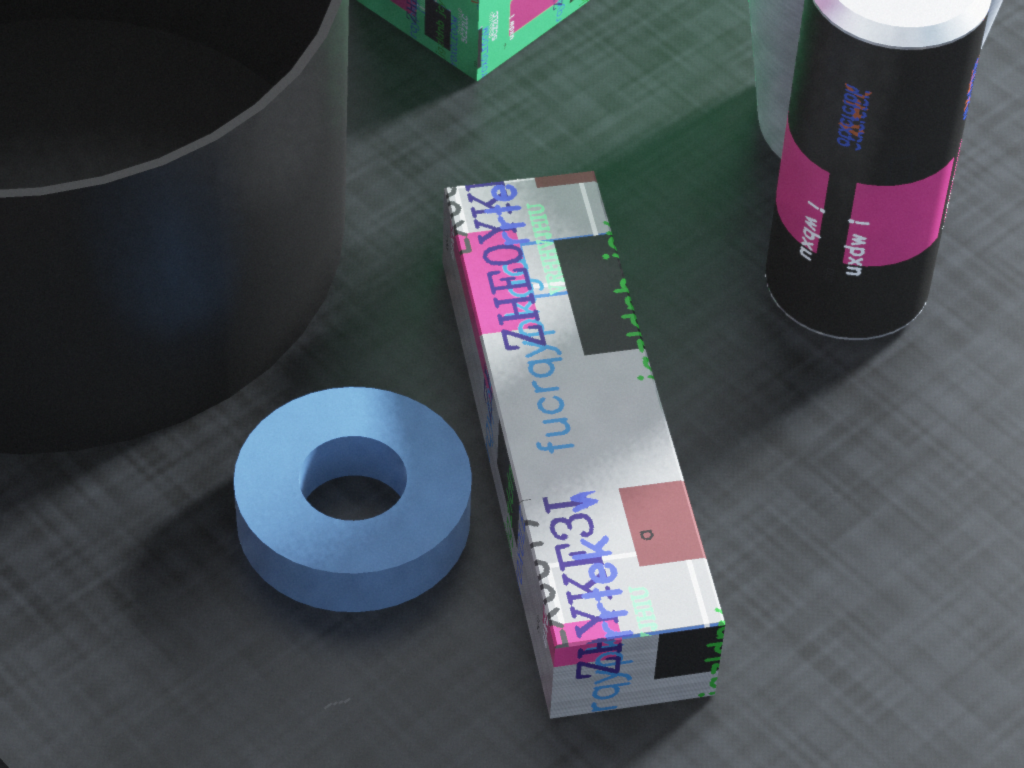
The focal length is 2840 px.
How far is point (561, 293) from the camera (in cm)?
86.6
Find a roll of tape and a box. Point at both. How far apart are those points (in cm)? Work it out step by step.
Roll of tape: pixel (357, 549), depth ≈ 82.2 cm
Box: pixel (579, 448), depth ≈ 82.7 cm
Gap across the image ≈ 7.1 cm
Depth gap = 82.7 − 82.2 = 0.5 cm
Distance = √(gap across the image² + depth gap²) = √(7.1² + 0.5²) = 7.1 cm
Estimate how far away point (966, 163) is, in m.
0.96
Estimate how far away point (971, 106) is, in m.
0.98
